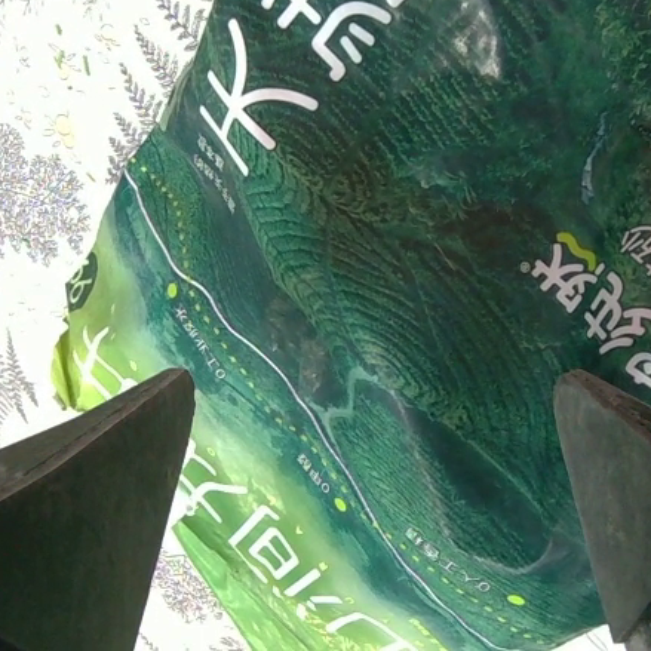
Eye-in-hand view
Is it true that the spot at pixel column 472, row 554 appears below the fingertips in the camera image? Yes.
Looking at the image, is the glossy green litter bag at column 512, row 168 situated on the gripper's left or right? I'm going with right.
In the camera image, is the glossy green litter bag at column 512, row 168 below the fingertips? No.
